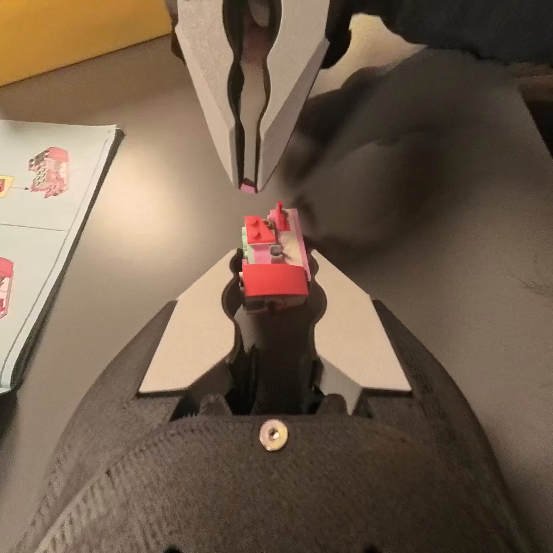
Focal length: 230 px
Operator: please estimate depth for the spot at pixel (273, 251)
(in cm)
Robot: It's 12.4 cm away.
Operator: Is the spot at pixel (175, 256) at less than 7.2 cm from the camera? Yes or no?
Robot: No
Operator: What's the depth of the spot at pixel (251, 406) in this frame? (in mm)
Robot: Looks like 130 mm.
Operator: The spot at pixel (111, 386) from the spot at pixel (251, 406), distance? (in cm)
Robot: Roughly 8.5 cm in a straight line.
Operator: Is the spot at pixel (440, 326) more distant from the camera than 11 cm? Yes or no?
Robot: Yes
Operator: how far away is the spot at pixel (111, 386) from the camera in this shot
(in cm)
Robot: Roughly 6.3 cm.
